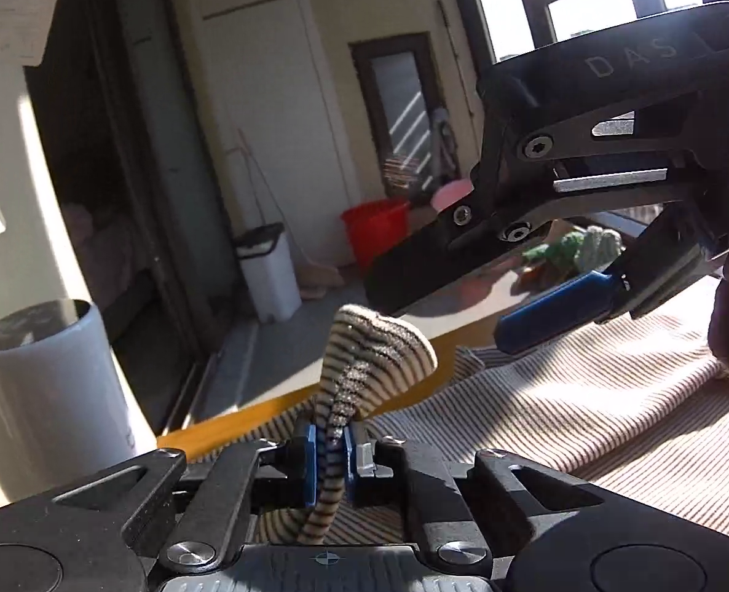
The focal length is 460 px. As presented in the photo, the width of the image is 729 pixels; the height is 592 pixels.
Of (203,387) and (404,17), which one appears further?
(404,17)

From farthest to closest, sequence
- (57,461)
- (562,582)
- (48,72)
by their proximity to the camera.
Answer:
(48,72), (57,461), (562,582)

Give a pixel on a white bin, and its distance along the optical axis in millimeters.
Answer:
(266,272), 1956 millimeters

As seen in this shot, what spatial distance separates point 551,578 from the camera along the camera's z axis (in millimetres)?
53

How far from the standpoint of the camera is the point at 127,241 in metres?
2.33

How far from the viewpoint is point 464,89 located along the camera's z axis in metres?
2.39

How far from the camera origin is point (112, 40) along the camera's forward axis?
123.6 centimetres

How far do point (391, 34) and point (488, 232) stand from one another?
2.56 m

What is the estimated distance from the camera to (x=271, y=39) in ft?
7.03

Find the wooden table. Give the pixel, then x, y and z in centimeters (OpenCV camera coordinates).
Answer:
(226,425), at (-12.6, 11.9, 40.2)

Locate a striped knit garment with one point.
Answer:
(570, 413)

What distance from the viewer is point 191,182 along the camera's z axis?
2.23 m

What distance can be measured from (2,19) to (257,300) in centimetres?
162.6

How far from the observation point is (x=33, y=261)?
593 mm

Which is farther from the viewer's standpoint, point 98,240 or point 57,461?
point 98,240

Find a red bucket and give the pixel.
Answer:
(377, 228)

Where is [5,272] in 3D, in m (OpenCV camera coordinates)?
(-0.511, -0.039, 0.518)

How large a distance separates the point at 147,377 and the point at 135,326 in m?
0.68

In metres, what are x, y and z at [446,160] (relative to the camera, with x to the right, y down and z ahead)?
(0.468, -0.761, 2.507)

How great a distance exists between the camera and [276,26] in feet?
6.96

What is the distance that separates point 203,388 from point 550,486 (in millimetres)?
1531
